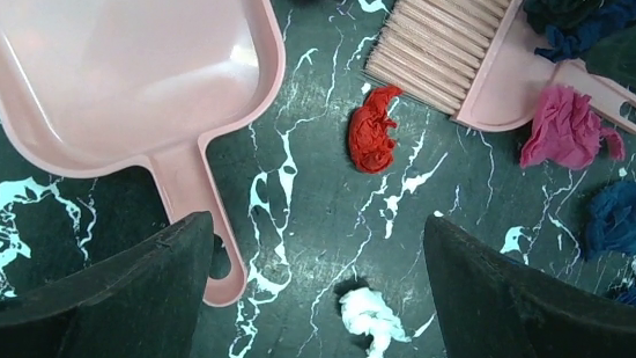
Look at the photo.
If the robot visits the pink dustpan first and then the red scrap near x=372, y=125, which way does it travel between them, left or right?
right
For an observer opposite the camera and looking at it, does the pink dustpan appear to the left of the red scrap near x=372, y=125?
no
